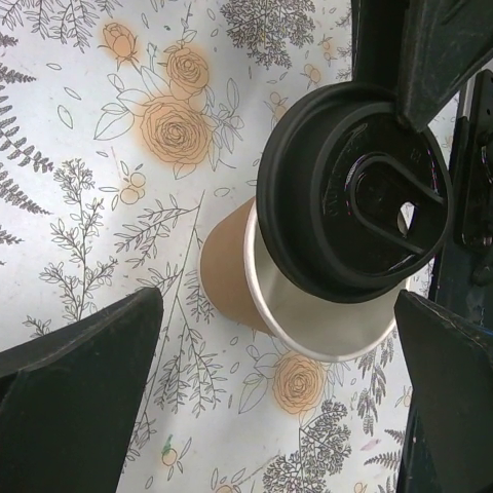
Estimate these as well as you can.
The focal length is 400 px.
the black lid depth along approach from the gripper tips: 0.031m
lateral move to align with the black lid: right 0.022m
